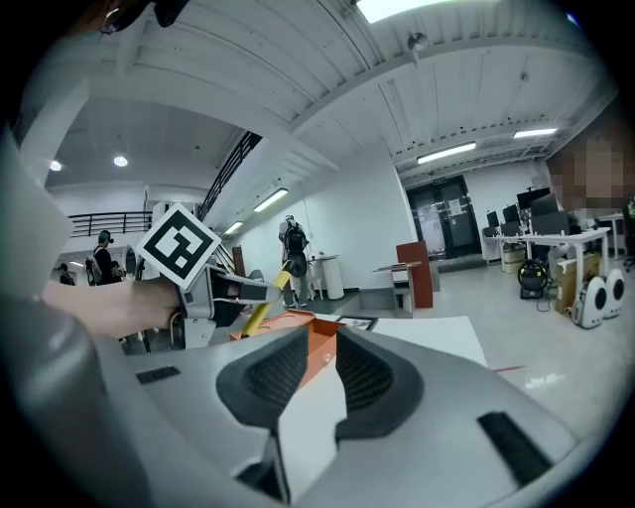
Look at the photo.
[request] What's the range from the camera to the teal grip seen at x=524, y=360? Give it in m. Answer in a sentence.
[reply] I can't answer that: there isn't a teal grip in the photo.
[request] What's the camera's distance to the box seen at x=322, y=337? Give it in m. Tell me briefly.
[reply] 0.45 m.
